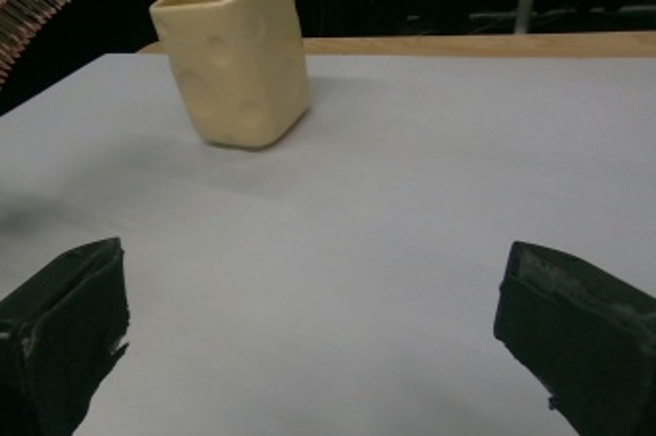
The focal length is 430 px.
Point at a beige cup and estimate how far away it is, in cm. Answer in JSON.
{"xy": [230, 40], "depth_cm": 27.7}
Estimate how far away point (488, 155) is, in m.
0.271
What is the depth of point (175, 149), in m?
0.372
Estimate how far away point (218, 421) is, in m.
0.187
